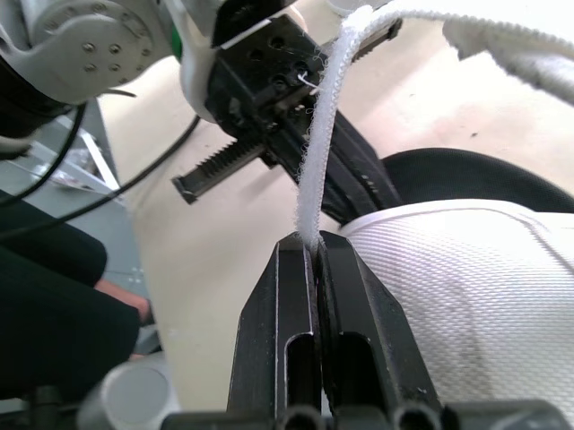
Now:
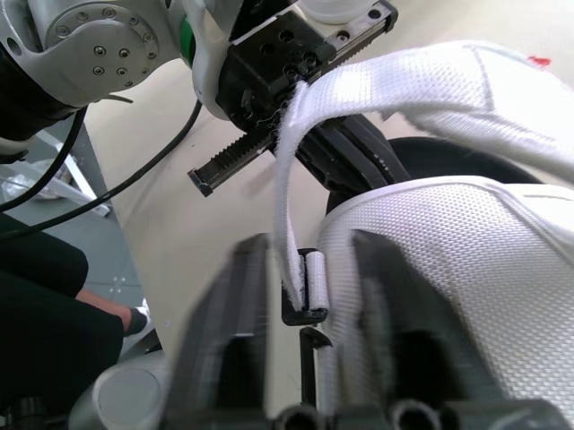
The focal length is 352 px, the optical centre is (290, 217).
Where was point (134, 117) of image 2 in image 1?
[142, 115]
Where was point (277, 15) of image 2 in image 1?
[271, 18]
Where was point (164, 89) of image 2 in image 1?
[173, 87]
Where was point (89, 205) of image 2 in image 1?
[93, 204]
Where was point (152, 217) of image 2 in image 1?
[154, 219]
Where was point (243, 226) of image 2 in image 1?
[241, 233]
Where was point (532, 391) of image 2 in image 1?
out of view
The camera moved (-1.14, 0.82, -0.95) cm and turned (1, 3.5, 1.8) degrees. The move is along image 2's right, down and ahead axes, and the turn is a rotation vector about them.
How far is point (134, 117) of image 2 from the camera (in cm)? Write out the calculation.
In image 1: (142, 115)
Lens distortion: small
Corrected for the turn = (142, 115) rotated by (-1, -3.5, -1.8) degrees = (114, 124)
Disparity in x = 114 − 134 = -20 px
Pixels from centre = 114 − 290 = -176 px
Depth = (focal length × move right − pixels from centre × move ahead) ÷ disparity = (352 × (-1.14) − (-176) × (-0.95)) ÷ (-20) = (-401.28 − 167.2) ÷ (-20) = -568.48 ÷ (-20) = 28.4 cm
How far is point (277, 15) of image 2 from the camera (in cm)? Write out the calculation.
In image 1: (271, 18)
Lens distortion: small
Corrected for the turn = (271, 18) rotated by (-1, -3.5, -1.8) degrees = (243, 26)
Disparity in x = 243 − 277 = -34 px
Pixels from centre = 243 − 290 = -47 px
Depth = (focal length × move right − pixels from centre × move ahead) ÷ disparity = (352 × (-1.14) − (-47) × (-0.95)) ÷ (-34) = (-401.28 − 44.65) ÷ (-34) = -445.93 ÷ (-34) = 13.1 cm
